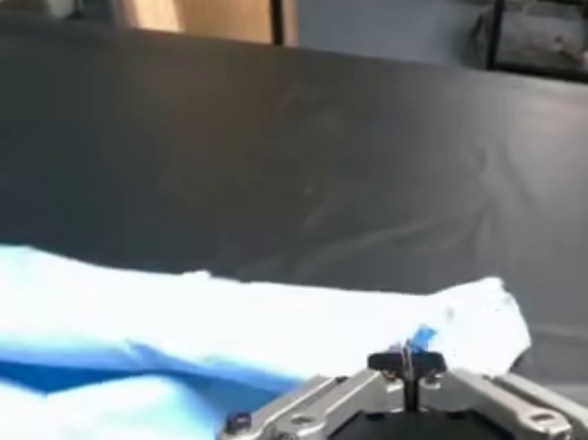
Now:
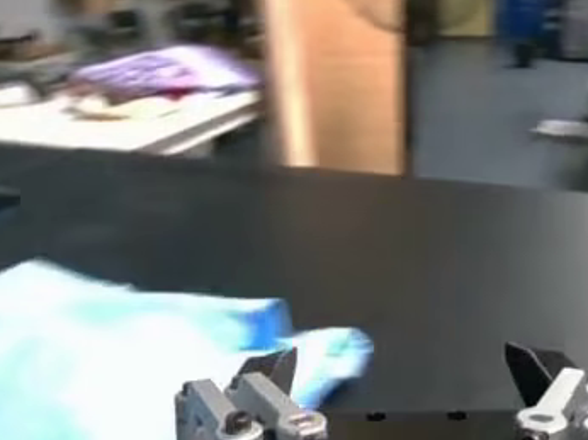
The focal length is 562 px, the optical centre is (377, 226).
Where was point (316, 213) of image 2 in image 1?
[111, 76]
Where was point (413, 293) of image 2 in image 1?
[184, 158]
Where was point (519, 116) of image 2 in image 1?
out of view
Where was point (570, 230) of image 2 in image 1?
[359, 96]
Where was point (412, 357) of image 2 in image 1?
[162, 219]
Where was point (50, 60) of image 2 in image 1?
out of view
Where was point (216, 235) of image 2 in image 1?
out of view
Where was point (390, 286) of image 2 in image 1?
[163, 151]
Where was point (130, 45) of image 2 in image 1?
out of view
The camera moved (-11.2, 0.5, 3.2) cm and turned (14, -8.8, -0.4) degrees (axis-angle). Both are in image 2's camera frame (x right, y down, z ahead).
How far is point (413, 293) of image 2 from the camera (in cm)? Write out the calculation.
In image 1: (184, 158)
Lens distortion: small
Without the rotation = (184, 158) rotated by (-14, 8.8, 0.4) degrees = (277, 295)
Parallax in x = 277 - 413 = -136 px
Pixels from centre = 277 - 377 = -100 px
Depth = (focal length * move right - pixels from centre * move ahead) / parallax = (562 * (-11.2) - (-100) * 3.2) / (-136) = (-6294.4 - (-320)) / (-136) = -5974.4 / (-136) = 43.9 cm
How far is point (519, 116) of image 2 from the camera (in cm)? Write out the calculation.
In image 1: out of view, so can't triangulate
Depth ~ 399.2 cm
